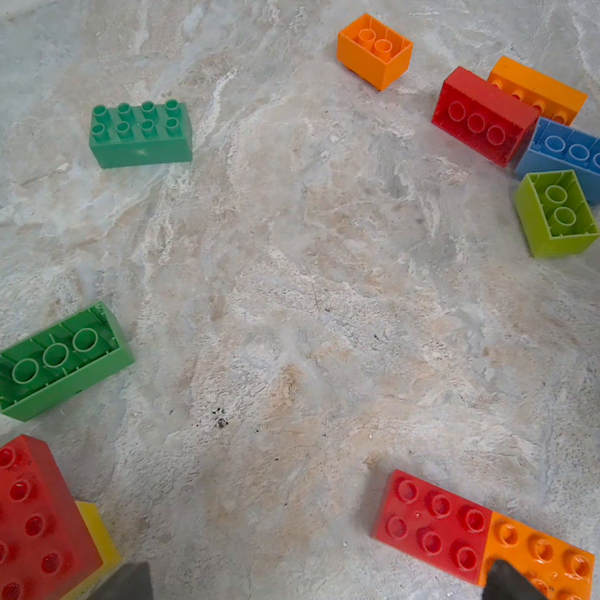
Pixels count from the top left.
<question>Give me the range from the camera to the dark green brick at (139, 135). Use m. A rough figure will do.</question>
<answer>0.27 meters</answer>
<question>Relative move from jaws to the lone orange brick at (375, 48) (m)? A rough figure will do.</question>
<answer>right: 0.04 meters, up: 0.13 meters, forward: 0.29 meters</answer>
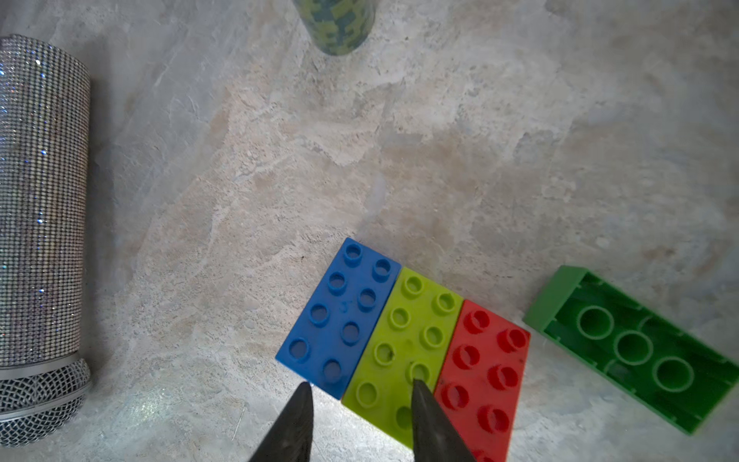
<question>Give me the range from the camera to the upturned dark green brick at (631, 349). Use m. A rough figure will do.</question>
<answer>0.10 meters</answer>
